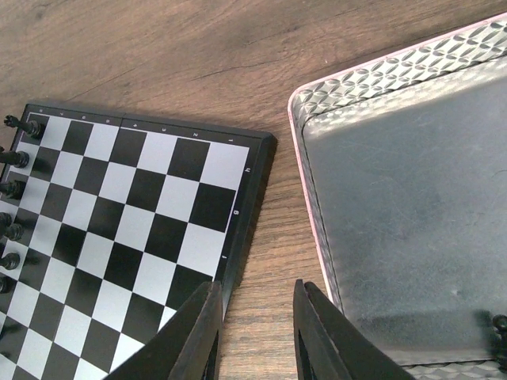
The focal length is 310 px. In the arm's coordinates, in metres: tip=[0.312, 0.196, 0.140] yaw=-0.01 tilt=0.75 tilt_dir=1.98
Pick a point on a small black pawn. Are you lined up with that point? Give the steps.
Small black pawn: pixel (32, 128)
Where the gripper would land if lowered straight down: (321, 280)
Error right in the image ~ -0.273 m
Error up in the image ~ 0.140 m
Image right, in the arm's axes = (cos(yaw), sin(yaw)) = (cos(-0.01), sin(-0.01)) = (1.000, -0.010)
Image up, in the arm's axes = (-sin(yaw), cos(yaw)) = (0.010, 1.000)
Move = error right * image right + error up * image up = -0.273 * (1.000, -0.010) + 0.140 * (0.010, 1.000) = (-0.272, 0.143) m
Target = tip + move = (0.312, 0.196) + (-0.272, 0.143) = (0.040, 0.339) m
Distance to move = sqrt((-0.272)**2 + 0.143**2) = 0.307 m
Lined up (within 0.02 m)? 0.307 >= 0.02, so no
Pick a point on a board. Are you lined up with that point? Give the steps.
Board: pixel (138, 207)
Where the gripper would land if lowered straight down: (321, 280)
Error right in the image ~ -0.142 m
Error up in the image ~ 0.055 m
Image right, in the arm's axes = (cos(yaw), sin(yaw)) = (cos(-0.01), sin(-0.01)) = (1.000, -0.010)
Image up, in the arm's axes = (-sin(yaw), cos(yaw)) = (0.010, 1.000)
Move = error right * image right + error up * image up = -0.142 * (1.000, -0.010) + 0.055 * (0.010, 1.000) = (-0.141, 0.056) m
Target = tip + move = (0.312, 0.196) + (-0.141, 0.056) = (0.171, 0.252) m
Distance to move = sqrt((-0.141)**2 + 0.056**2) = 0.152 m
Lined up (within 0.02 m)? 0.152 >= 0.02, so no
